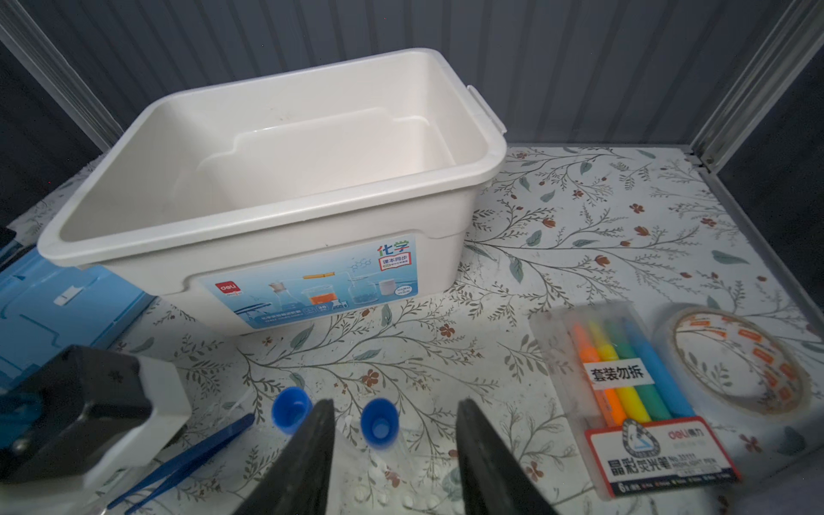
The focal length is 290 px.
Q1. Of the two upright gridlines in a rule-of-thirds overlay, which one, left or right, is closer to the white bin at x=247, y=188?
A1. Left.

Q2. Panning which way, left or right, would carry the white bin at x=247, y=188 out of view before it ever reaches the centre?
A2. Right.

